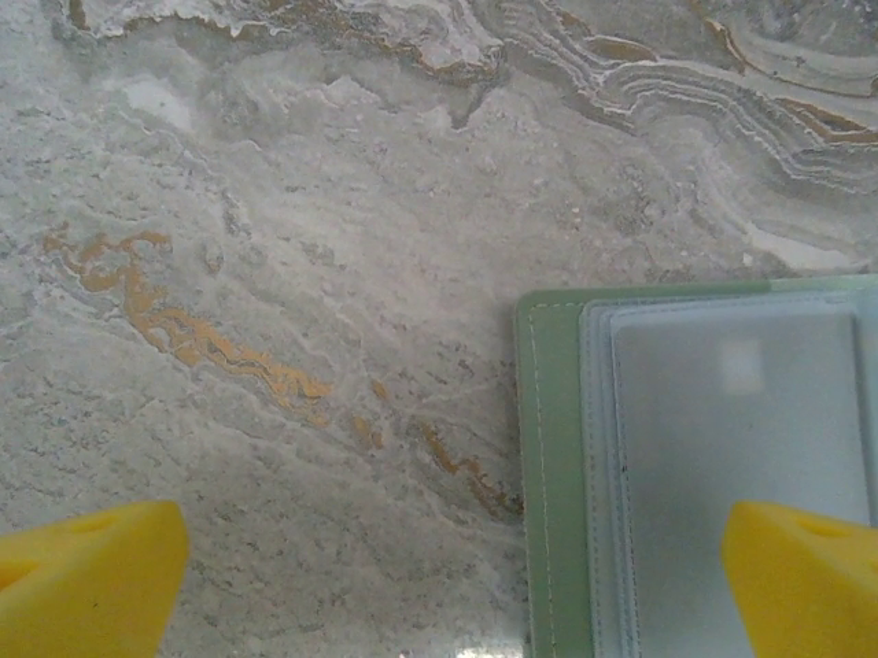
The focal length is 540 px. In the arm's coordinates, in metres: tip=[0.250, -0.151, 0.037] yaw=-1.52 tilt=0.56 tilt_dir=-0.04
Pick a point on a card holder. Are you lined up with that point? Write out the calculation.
Card holder: pixel (727, 400)
Where the gripper would land: (447, 503)
Offset right in the picture ≈ 0.061 m
Offset up in the picture ≈ 0.021 m
Picture right, in the arm's axes = (cos(yaw), sin(yaw)) = (cos(-1.52), sin(-1.52)) = (0.051, -0.999)
Picture up, in the arm's axes = (-sin(yaw), cos(yaw)) = (0.999, 0.051)
Move = offset right × picture right + offset up × picture up = 0.061 × (0.051, -0.999) + 0.021 × (0.999, 0.051) = (0.024, -0.060) m
Goal = tip + move = (0.250, -0.151) + (0.024, -0.060) = (0.274, -0.211) m
Distance to move = √(0.024² + (-0.060)²) = 0.065 m
Lined up (within 0.02 m)? 0.065 ≥ 0.02, so no
